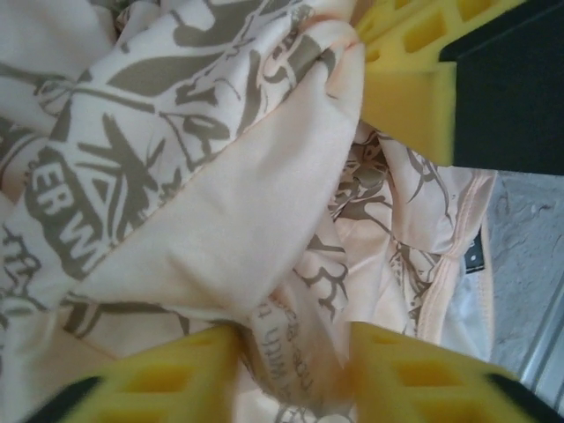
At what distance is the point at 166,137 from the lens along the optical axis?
7.3 centimetres

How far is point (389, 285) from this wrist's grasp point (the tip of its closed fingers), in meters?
0.097

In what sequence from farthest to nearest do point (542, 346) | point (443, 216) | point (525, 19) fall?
point (542, 346) → point (443, 216) → point (525, 19)

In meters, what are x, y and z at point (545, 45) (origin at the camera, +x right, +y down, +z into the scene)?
(0.049, -0.031, 0.065)

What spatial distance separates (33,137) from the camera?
0.362ft

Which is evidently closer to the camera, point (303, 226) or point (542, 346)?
point (303, 226)

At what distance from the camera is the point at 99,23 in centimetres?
11.9

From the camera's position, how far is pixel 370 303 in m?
0.157

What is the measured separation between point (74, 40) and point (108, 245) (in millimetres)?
89

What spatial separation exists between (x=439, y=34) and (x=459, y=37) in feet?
0.039

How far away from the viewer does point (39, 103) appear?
11.4 centimetres

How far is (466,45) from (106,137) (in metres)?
0.078

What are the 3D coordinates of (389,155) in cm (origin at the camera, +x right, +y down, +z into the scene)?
(4.3, -2.4, 14.4)

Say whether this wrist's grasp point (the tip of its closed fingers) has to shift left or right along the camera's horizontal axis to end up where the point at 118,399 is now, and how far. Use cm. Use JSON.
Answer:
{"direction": "left", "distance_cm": 3.0}

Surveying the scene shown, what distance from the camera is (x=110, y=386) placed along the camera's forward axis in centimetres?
6.1

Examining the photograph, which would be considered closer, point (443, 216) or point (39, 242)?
point (39, 242)

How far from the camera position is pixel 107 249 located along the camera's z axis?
7.1 centimetres

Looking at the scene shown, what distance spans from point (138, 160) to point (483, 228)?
0.685 feet

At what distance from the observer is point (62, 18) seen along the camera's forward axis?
0.117 m

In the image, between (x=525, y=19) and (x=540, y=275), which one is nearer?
(x=525, y=19)

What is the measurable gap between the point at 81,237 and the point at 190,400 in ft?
0.132

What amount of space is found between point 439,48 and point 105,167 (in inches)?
3.04

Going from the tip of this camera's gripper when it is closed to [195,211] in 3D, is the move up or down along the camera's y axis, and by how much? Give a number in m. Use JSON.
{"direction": "up", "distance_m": 0.035}

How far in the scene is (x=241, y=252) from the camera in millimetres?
70

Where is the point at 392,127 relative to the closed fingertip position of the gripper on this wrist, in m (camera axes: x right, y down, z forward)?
(0.029, -0.059, 0.005)

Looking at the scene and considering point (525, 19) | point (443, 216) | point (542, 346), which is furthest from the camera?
point (542, 346)

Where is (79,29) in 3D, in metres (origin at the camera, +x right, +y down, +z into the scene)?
(-0.071, -0.063, 0.118)
